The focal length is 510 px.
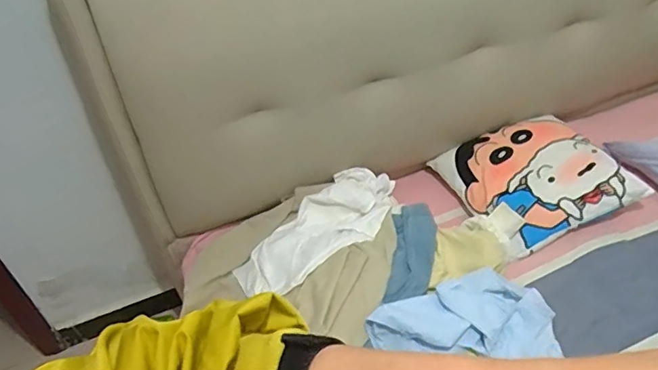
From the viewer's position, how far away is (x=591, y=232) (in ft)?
4.044

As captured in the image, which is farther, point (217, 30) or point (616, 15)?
point (616, 15)

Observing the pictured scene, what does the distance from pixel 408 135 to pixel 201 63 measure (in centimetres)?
56.0

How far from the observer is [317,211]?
1.227 m

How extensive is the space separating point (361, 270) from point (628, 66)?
1121mm

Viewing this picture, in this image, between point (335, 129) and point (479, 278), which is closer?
point (479, 278)

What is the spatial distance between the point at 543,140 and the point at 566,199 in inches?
7.06

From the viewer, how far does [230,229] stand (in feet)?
4.202

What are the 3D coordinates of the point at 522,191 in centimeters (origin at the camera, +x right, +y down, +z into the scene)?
(46.8, 1.6, 123.7)

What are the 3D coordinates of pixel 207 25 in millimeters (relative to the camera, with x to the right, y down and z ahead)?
(-255, -335, 1071)

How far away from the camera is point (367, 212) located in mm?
1197

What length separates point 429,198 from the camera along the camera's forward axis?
1.384 metres

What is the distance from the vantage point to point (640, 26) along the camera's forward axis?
1481 mm

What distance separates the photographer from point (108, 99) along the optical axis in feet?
3.918

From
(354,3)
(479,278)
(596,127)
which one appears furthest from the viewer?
(596,127)

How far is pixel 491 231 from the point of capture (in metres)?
1.192

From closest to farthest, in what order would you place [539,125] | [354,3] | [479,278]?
[479,278] < [354,3] < [539,125]

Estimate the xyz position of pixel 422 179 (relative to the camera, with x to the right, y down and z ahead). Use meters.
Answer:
(0.265, -0.016, 1.443)

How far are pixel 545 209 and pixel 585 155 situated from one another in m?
0.185

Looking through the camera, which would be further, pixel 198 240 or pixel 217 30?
pixel 198 240

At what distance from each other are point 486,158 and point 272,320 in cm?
110.8

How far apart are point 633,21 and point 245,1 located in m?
1.116

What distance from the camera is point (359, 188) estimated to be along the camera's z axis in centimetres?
122.7
